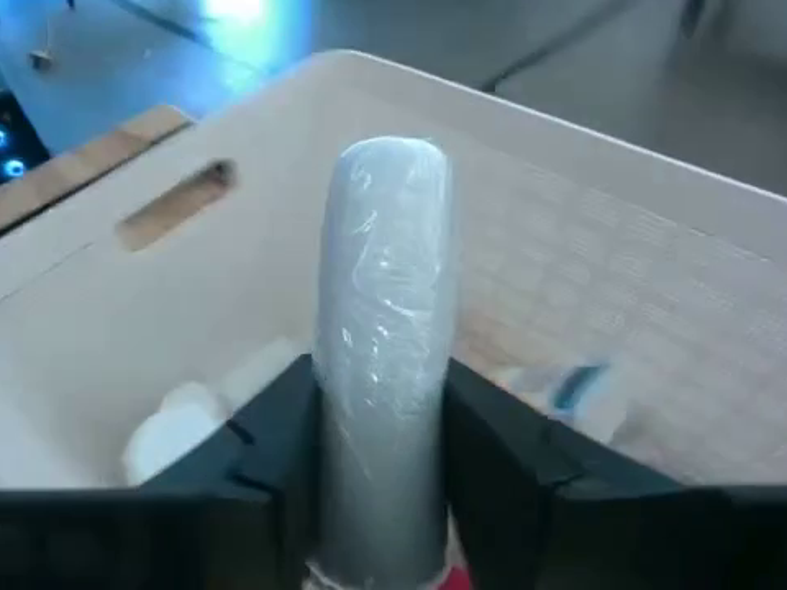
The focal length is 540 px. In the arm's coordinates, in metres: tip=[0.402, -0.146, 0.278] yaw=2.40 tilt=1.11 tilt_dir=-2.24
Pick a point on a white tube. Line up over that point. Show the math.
White tube: pixel (381, 295)
Going straight down, the gripper lands at: (386, 383)
Error right in the image ≈ 0.001 m
Error up in the image ≈ 0.000 m
Image right, in the arm's axes = (cos(yaw), sin(yaw)) = (cos(2.40), sin(2.40)) = (-0.737, 0.675)
Image up, in the arm's axes = (-sin(yaw), cos(yaw)) = (-0.675, -0.737)
Move = error right * image right + error up * image up = 0.001 * (-0.737, 0.675) + 0.000 * (-0.675, -0.737) = (-0.001, 0.001) m
Target = tip + move = (0.402, -0.146) + (-0.001, 0.001) = (0.401, -0.145) m
Distance to move = sqrt((-0.001)^2 + 0.001^2) = 0.001 m
Lined up before the move (within 0.02 m)? 0.001 < 0.02, so yes
